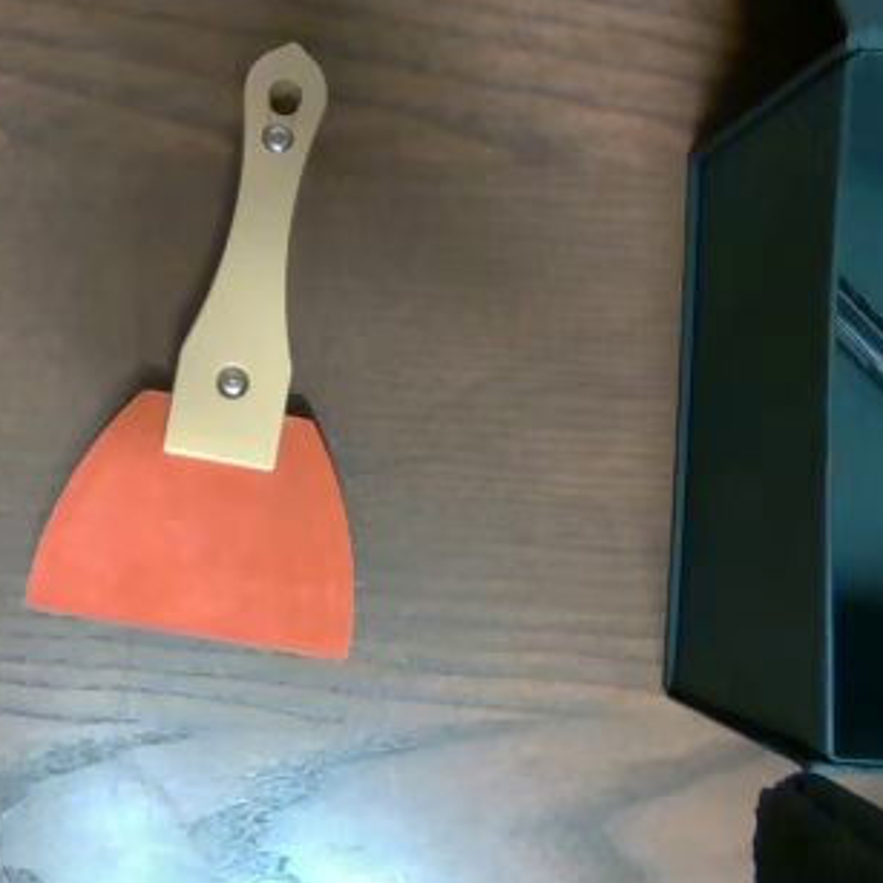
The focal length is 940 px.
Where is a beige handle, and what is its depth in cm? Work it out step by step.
Location: (234, 355)
Endpoints: (218, 462), (292, 45)
Size in the image = √((292 - 218)² + (462 - 45)²) = 424 px
Actual size ≈ 12.7 cm
Depth = focal length · actual size / size in the image = 940 · 12.7 / 424 = 28.2 cm
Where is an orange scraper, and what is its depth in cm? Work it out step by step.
Location: (197, 542)
Endpoints: (186, 635), (285, 48)
Size in the image = √((285 - 186)² + (635 - 48)²) = 595 px
Actual size ≈ 17.9 cm
Depth = focal length · actual size / size in the image = 940 · 17.9 / 595 = 28.3 cm
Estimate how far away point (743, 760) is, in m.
0.308
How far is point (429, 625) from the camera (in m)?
0.299
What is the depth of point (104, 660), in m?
0.290
